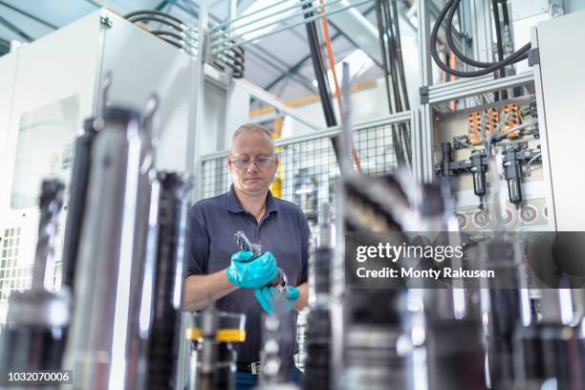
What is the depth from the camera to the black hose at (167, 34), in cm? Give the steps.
Edge pixels: (151, 33), (182, 36)
True size across the line of sight ≈ 13.0 cm
Size in pixels = √((182 - 151)² + (36 - 33)²) = 31 px
Focal length ≈ 520 px
Distance = focal length · true size / size in pixels = 520 · 13.0 / 31 = 218.1 cm
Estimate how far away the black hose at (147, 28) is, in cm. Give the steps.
Edge pixels: (128, 20), (182, 24)
True size across the line of sight ≈ 23.4 cm
Size in pixels = √((182 - 128)² + (24 - 20)²) = 54 px
Distance = focal length · true size / size in pixels = 520 · 23.4 / 54 = 225.3 cm
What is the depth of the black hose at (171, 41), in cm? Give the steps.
Edge pixels: (156, 35), (184, 49)
True size across the line of sight ≈ 13.8 cm
Size in pixels = √((184 - 156)² + (49 - 35)²) = 31 px
Distance = focal length · true size / size in pixels = 520 · 13.8 / 31 = 231.5 cm
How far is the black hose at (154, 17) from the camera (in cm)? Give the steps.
Edge pixels: (123, 15), (182, 20)
True size across the line of sight ≈ 25.3 cm
Size in pixels = √((182 - 123)² + (20 - 15)²) = 59 px
Distance = focal length · true size / size in pixels = 520 · 25.3 / 59 = 223.0 cm
